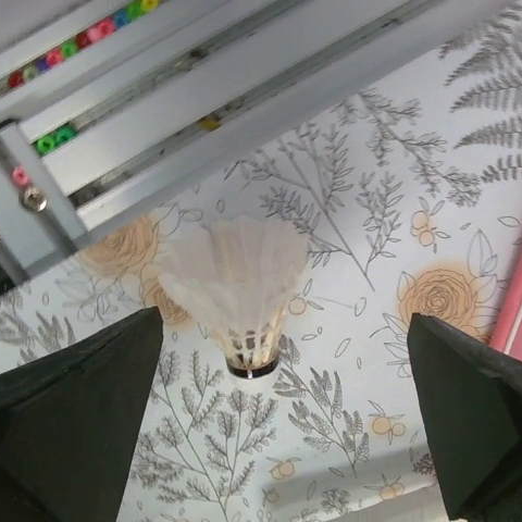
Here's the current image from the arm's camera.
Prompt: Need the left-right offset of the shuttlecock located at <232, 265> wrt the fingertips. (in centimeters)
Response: Roughly 2.7 centimetres to the left.

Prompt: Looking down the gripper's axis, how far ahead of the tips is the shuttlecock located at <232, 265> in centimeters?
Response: Around 6.7 centimetres to go.

